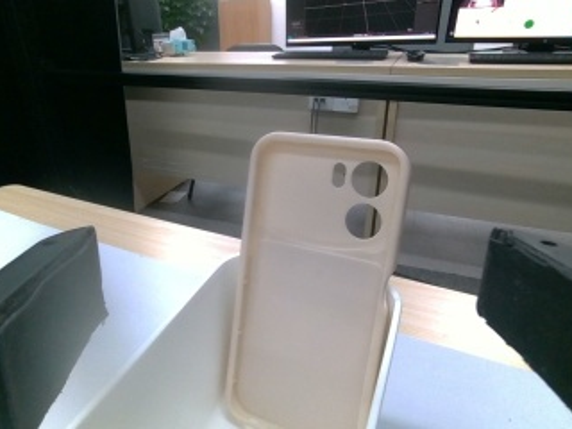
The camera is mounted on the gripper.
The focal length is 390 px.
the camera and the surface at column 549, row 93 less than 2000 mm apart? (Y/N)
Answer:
Y
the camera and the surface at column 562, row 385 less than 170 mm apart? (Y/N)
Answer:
Y
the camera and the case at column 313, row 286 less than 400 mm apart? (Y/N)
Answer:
Y
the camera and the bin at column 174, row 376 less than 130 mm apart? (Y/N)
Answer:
N
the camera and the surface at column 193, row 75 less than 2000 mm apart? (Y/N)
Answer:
Y
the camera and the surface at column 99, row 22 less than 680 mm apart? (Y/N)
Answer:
N
